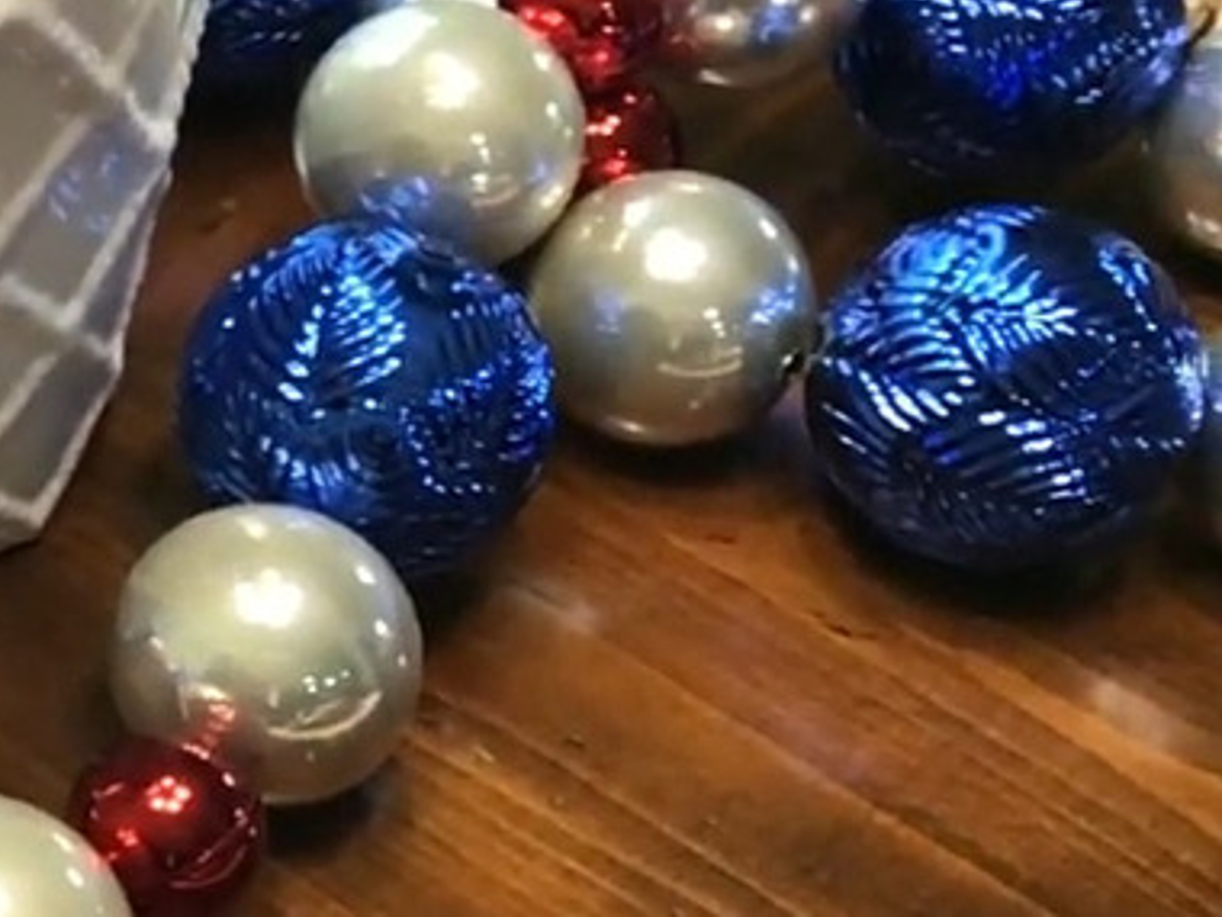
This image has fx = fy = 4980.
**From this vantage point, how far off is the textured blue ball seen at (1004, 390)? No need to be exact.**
approx. 0.76 m

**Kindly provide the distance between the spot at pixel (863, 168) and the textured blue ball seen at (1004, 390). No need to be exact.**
approx. 0.10 m

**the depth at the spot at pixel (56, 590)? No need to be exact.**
approx. 0.77 m

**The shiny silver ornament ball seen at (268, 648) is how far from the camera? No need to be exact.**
approx. 0.72 m

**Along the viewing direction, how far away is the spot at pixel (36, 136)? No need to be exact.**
approx. 0.73 m

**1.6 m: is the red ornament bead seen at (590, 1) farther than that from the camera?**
nope

